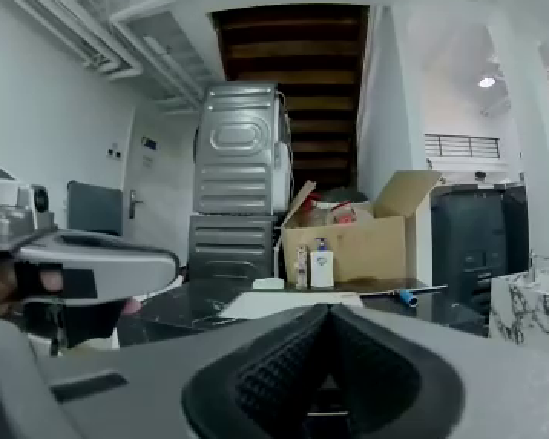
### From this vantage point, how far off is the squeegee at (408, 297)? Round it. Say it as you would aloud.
Sixty-one centimetres

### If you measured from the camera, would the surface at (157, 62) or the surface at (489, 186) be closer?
The surface at (489, 186)

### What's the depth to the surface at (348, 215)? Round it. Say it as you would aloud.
One hundred one centimetres

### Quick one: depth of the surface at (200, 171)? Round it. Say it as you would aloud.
One hundred thirty-seven centimetres

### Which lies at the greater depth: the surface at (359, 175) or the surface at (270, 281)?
The surface at (359, 175)

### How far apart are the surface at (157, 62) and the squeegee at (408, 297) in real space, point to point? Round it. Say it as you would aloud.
Two hundred seventy-one centimetres

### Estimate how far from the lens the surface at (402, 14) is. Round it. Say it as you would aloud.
One hundred seven centimetres

